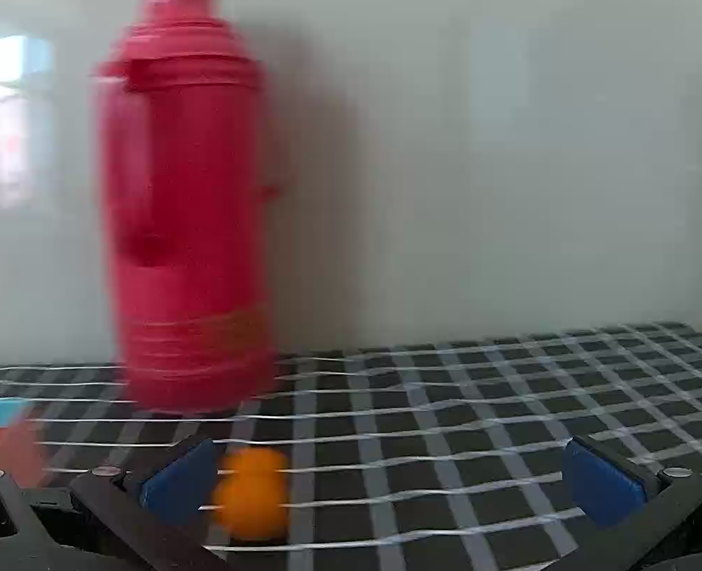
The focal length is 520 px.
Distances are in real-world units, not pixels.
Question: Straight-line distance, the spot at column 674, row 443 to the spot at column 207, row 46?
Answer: ~45cm.

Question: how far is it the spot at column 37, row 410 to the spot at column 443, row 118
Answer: ~49cm.

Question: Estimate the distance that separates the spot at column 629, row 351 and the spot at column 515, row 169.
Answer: ~23cm.

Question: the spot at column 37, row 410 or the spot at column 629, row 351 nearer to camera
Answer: The spot at column 37, row 410.

